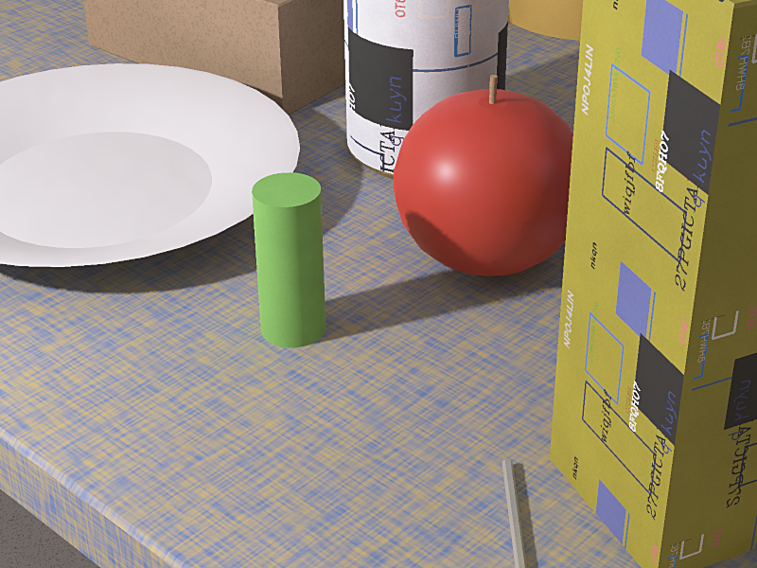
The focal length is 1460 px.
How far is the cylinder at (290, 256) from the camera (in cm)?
50.9
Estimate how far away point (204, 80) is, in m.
0.640
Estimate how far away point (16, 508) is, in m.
1.351
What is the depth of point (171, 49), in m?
0.676
